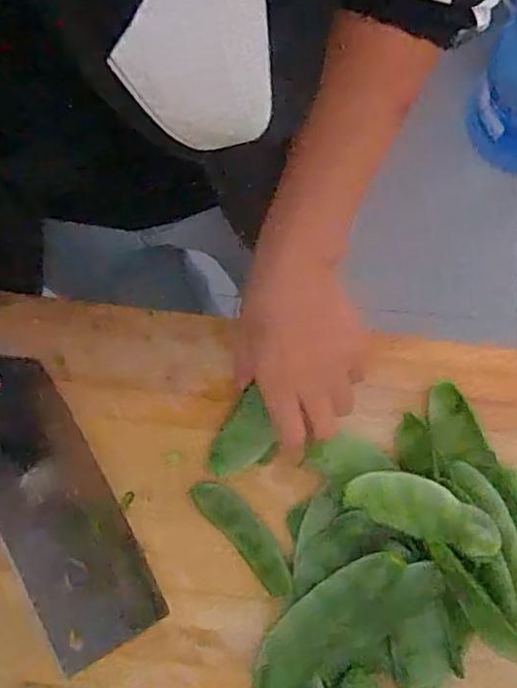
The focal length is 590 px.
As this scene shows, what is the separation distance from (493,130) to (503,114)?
36mm

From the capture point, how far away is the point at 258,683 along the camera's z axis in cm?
35.2

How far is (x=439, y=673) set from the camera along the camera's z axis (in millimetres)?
347

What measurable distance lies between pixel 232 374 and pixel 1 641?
0.225 meters

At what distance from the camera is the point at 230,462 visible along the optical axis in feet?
1.323

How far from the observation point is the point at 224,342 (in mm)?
423

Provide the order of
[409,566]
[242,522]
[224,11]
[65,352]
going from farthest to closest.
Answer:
1. [65,352]
2. [242,522]
3. [409,566]
4. [224,11]

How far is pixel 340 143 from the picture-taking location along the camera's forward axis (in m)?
0.312

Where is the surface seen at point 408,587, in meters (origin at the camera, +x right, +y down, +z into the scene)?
(0.093, 0.151, 0.350)

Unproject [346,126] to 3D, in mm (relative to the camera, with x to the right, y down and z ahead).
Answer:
(46, -112, 308)

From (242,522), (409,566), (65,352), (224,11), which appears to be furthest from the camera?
(65,352)

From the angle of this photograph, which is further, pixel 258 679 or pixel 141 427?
pixel 141 427

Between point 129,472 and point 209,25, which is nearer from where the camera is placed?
point 209,25

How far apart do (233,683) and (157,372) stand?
210 millimetres

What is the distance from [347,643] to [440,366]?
0.651 feet

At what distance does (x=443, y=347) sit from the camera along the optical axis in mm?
421

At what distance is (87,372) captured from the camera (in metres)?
0.422

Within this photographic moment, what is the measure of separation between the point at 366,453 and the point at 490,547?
0.315ft

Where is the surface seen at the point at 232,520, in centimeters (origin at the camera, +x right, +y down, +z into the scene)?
(-1.7, 11.9, 39.1)

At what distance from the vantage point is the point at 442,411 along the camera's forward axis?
1.291 feet

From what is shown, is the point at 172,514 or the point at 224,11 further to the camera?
the point at 172,514

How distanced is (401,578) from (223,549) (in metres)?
0.117

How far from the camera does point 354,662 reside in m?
0.346
